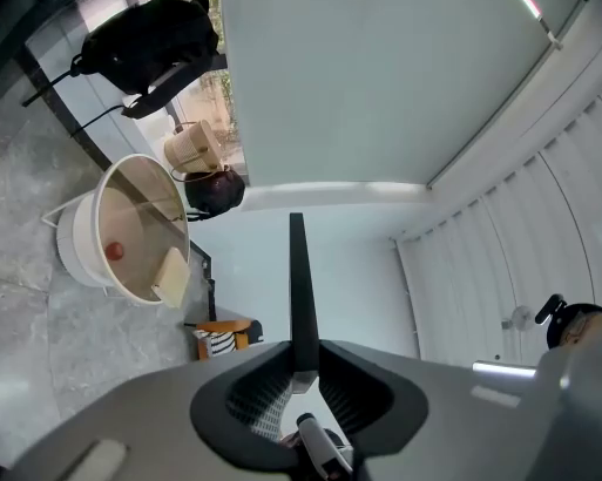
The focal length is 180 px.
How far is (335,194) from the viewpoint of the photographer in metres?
1.45

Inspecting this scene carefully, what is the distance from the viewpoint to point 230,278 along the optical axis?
2054mm

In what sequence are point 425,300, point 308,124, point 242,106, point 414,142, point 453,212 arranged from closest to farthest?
point 242,106, point 308,124, point 414,142, point 453,212, point 425,300

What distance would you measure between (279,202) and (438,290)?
2190 mm

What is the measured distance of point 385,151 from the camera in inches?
46.61

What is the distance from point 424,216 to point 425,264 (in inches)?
29.04

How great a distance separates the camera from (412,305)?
2.08m

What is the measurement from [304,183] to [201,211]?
0.82m

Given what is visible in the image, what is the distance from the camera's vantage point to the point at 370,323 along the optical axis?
1999 millimetres

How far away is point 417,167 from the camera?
135.8cm

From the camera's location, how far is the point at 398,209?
1622mm

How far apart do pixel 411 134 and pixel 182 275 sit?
1609mm

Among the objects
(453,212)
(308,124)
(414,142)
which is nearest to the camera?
(308,124)

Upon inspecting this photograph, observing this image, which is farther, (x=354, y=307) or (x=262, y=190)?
(x=354, y=307)

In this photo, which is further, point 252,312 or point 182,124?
point 252,312

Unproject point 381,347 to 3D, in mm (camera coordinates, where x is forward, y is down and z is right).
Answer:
(1900, 1370, 1040)

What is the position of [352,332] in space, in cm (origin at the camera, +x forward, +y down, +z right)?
(194.4, 112.8, 63.2)

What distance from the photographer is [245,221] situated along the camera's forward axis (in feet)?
4.73

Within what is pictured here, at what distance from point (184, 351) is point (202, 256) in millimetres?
1086

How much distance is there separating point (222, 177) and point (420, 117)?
1.31m

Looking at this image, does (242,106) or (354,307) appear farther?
(354,307)

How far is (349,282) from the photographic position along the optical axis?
216.0 cm

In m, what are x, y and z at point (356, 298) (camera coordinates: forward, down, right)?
(2.094, 0.730, 0.697)
